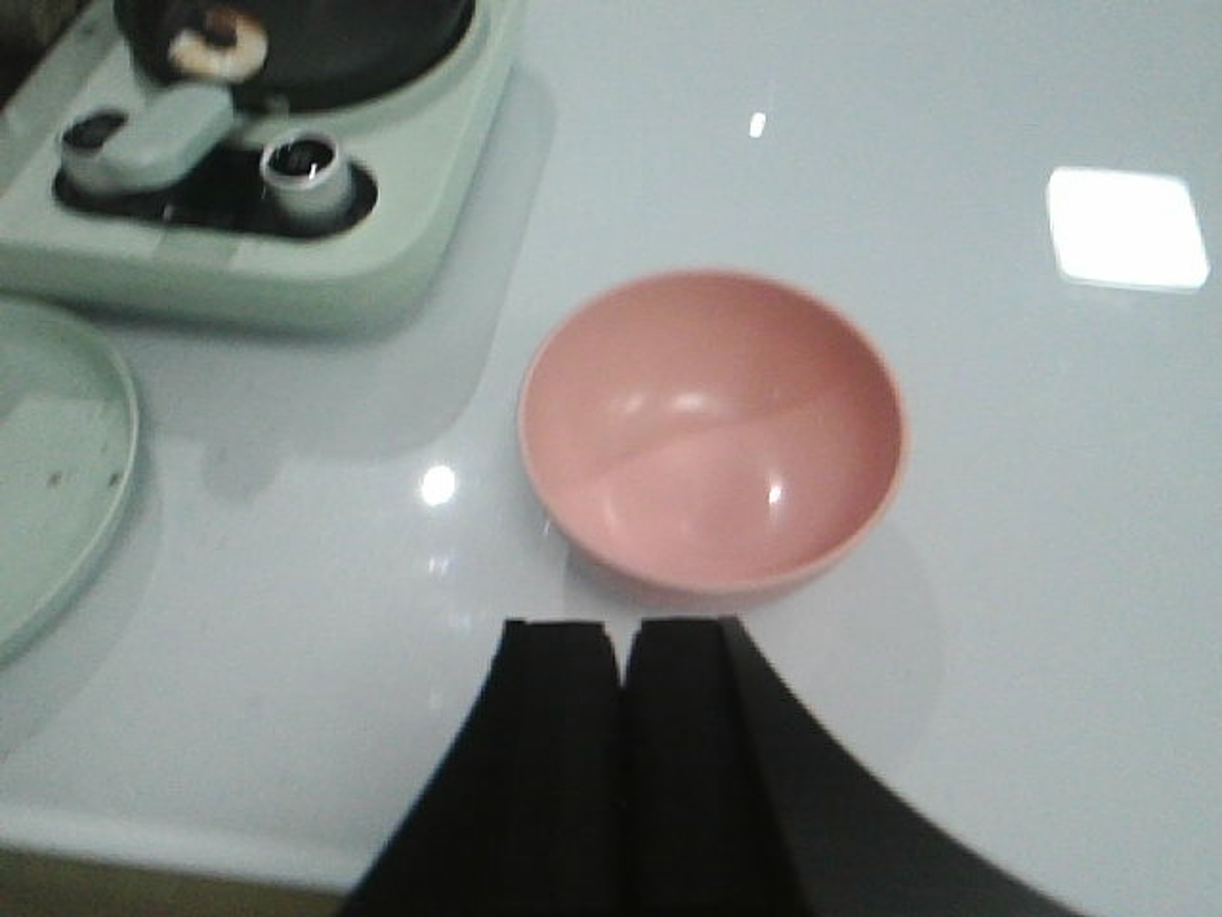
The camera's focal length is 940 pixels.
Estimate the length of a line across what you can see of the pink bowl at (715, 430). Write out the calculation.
Physical size: about 13.3 cm
Edges: (520, 433), (905, 433)
Size in the image = 905 - 520 = 385 px
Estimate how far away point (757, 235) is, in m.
0.46
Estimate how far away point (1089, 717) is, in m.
0.32
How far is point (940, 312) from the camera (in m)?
0.43
